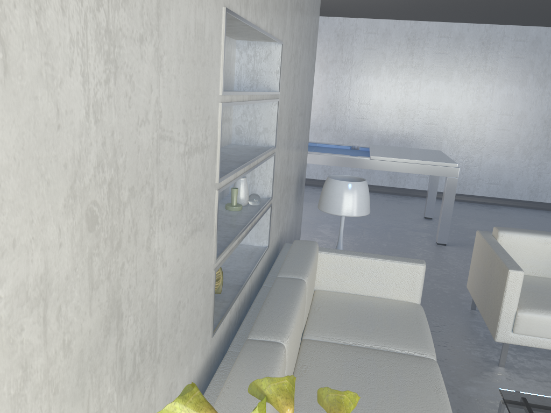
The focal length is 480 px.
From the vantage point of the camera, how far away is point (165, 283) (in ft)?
3.54

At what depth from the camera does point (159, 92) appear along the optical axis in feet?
3.06

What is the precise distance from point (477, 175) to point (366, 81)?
213 cm

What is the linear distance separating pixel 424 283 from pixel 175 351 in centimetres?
309

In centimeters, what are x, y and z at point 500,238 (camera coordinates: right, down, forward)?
(149, 21, 315)

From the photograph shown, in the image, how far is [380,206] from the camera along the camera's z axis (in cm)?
644

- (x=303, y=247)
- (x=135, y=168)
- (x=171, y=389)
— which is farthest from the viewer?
(x=303, y=247)

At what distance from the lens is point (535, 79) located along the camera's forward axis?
6.58 meters

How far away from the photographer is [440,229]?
490cm

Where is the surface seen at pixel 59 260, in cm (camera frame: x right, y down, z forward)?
(-30, 8, 67)

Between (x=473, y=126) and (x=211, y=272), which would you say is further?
(x=473, y=126)

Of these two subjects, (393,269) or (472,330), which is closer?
(393,269)

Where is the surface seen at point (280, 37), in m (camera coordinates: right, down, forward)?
(0.02, -0.75, 2.11)

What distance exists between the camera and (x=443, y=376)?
2.61 metres

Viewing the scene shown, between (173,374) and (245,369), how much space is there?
28 centimetres

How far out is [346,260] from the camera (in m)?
2.67

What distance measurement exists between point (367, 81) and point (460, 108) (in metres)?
1.39

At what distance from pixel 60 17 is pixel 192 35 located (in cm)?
49

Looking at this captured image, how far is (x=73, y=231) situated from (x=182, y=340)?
631 millimetres

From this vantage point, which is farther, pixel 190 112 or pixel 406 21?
pixel 406 21

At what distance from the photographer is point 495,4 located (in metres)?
5.18

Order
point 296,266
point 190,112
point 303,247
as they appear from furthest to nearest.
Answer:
point 303,247
point 296,266
point 190,112

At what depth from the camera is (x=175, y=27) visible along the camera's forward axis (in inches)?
38.4
